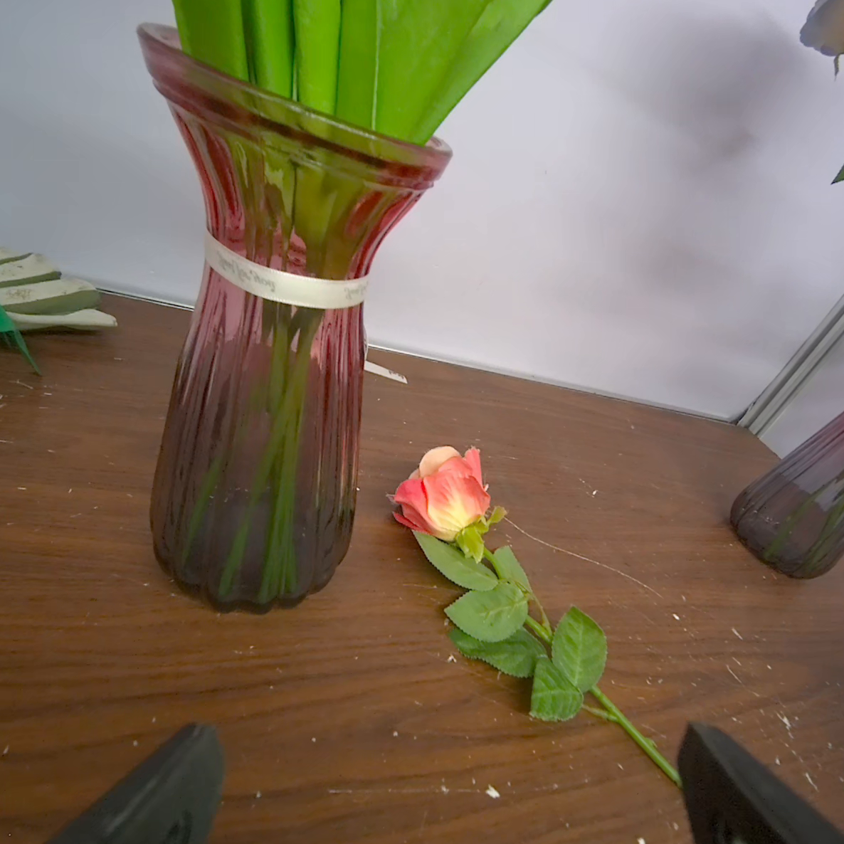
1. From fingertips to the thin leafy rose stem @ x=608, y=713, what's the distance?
~233 mm
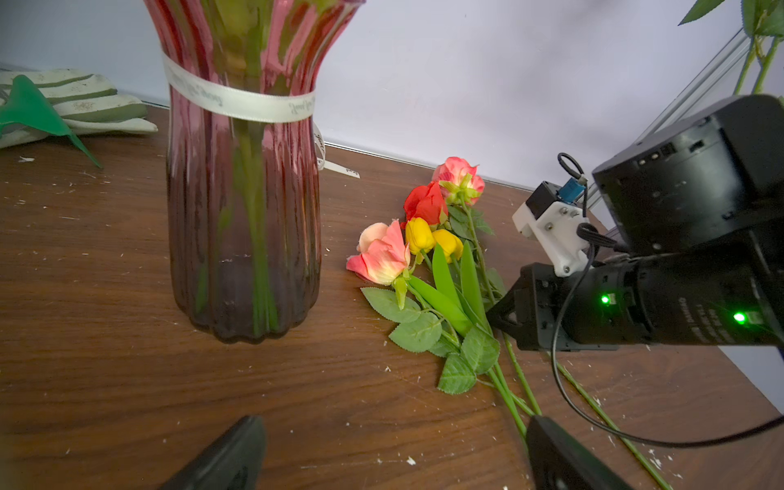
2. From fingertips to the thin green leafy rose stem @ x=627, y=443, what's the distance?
~334 mm
